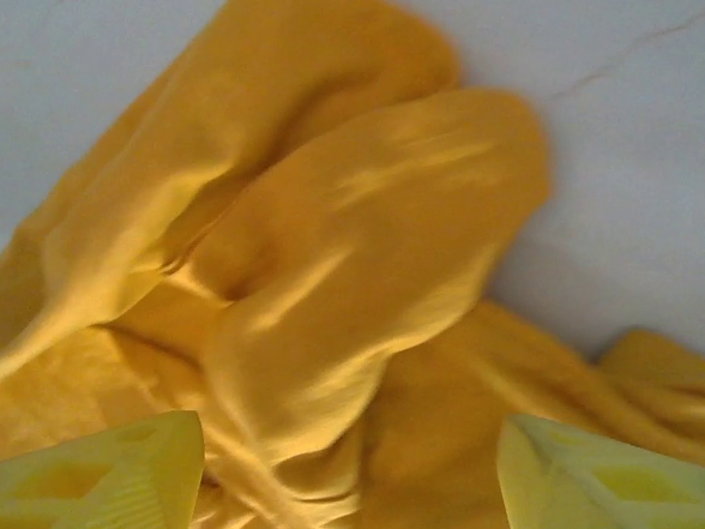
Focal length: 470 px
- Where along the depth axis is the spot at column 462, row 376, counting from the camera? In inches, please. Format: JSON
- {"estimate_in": 6.8}
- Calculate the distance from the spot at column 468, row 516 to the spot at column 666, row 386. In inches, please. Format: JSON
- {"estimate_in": 3.5}
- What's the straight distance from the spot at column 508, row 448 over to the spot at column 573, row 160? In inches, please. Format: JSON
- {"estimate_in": 4.2}
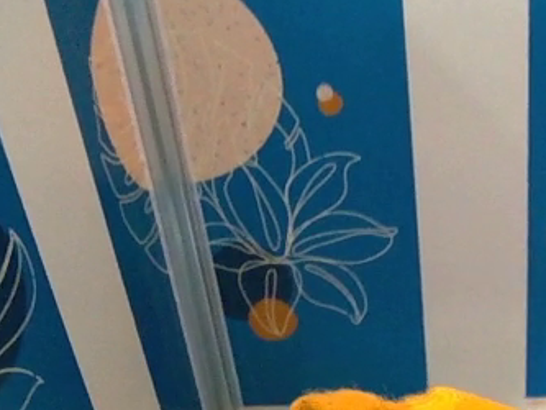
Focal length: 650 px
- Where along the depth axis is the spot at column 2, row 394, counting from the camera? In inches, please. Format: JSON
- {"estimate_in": 18.6}
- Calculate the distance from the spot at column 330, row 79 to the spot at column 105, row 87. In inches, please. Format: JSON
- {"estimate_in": 8.8}
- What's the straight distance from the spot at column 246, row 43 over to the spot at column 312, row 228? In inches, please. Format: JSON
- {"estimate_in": 8.5}
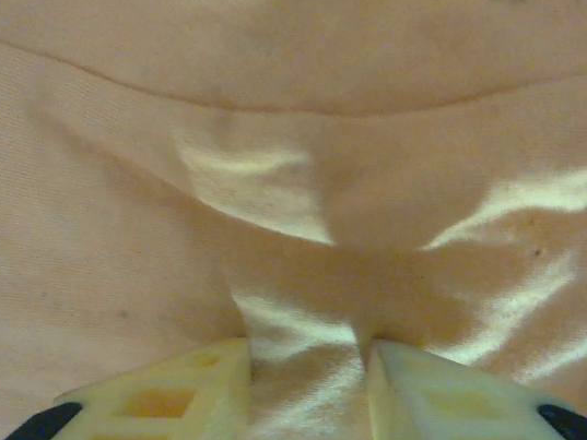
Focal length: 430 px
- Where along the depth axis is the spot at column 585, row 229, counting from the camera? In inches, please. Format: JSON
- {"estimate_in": 3.4}
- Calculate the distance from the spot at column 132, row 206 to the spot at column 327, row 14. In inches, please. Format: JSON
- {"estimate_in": 2.0}
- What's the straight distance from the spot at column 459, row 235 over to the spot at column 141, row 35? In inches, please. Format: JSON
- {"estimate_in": 2.8}
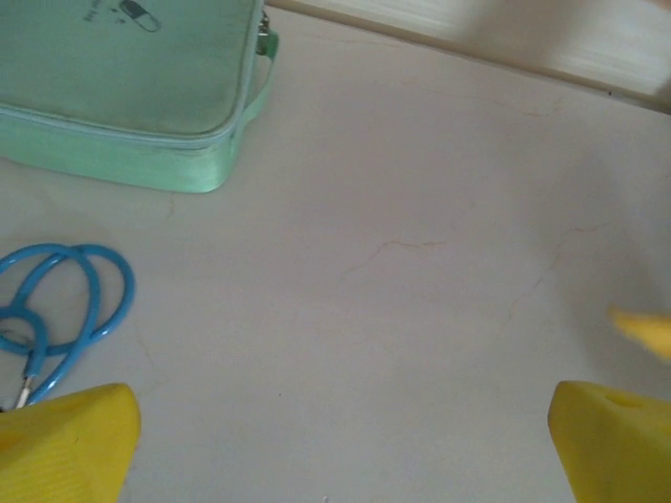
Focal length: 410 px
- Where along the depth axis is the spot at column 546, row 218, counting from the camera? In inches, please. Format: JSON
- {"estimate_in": 19.8}
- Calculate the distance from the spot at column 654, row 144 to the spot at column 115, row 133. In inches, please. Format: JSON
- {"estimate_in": 27.5}
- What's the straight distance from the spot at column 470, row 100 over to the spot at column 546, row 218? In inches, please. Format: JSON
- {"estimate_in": 7.2}
